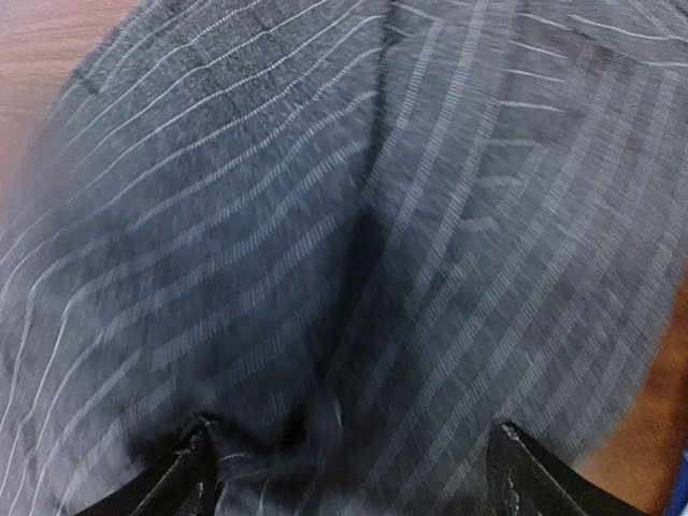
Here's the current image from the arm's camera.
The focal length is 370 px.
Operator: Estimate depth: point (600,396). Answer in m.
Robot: about 0.088 metres
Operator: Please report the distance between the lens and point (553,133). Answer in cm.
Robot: about 10.9 centimetres
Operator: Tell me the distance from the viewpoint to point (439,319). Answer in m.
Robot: about 0.099 metres
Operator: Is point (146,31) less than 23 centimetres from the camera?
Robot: yes
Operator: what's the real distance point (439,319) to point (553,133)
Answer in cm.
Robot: about 7.7 centimetres
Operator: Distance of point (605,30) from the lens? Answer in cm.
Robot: about 11.1 centimetres
